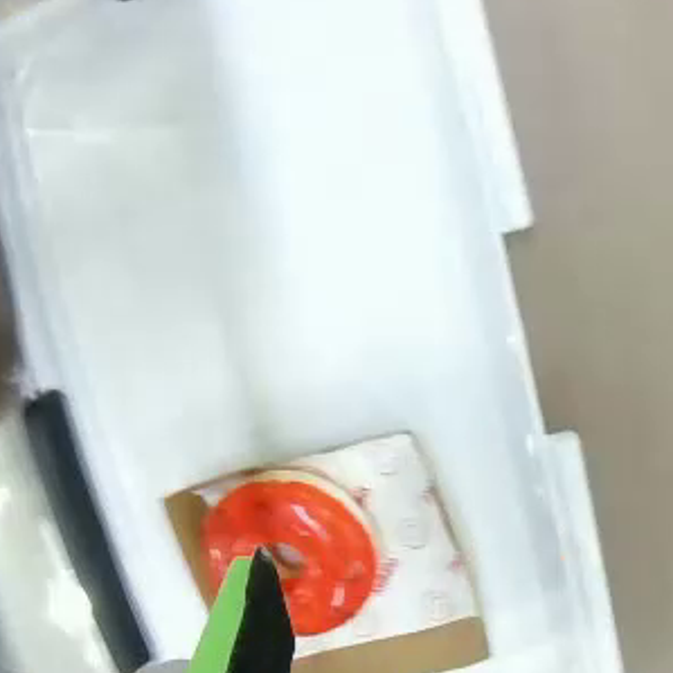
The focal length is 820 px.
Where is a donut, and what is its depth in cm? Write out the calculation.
Position in the image: (291, 512)
Opposite edges: (219, 501), (369, 591)
Apparent span = sqrt((369 - 219)^2 + (591 - 501)^2) = 175 px
Physical span ≈ 8.9 cm
Depth = focal length * physical span / apparent span = 820 * 8.9 / 175 = 41.7 cm
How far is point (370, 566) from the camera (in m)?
0.396
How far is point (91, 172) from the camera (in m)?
0.405
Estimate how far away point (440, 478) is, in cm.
40.8
